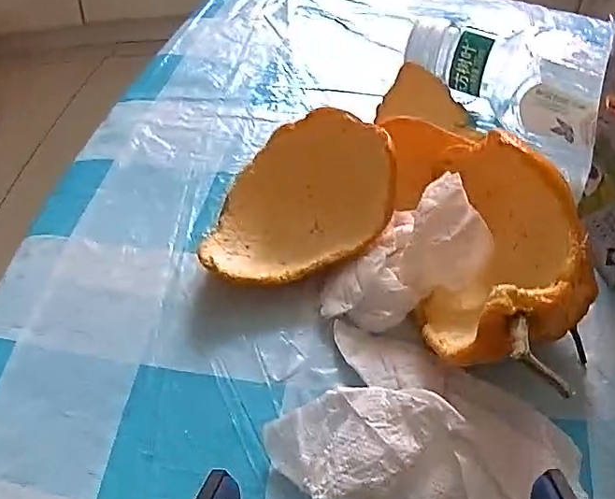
Query: At which pixel can you see a crumpled white paper towel, and how far away, in meters?
Result: (433,476), 0.152 m
Query: What's the distance from my viewpoint to pixel (371,130), in meters?
Result: Around 0.233 m.
Query: Along the viewing direction, how far away is pixel (519,377), in meters?
Result: Around 0.199 m.
